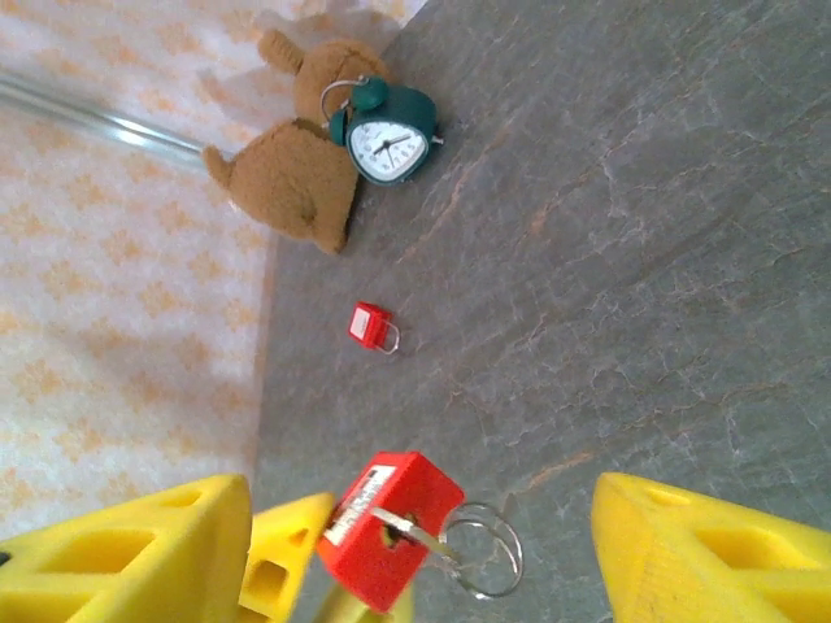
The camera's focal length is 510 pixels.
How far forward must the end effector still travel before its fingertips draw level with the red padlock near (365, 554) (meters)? 0.022 m
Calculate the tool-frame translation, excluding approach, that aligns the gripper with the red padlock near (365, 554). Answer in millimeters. 15 mm left, 44 mm down
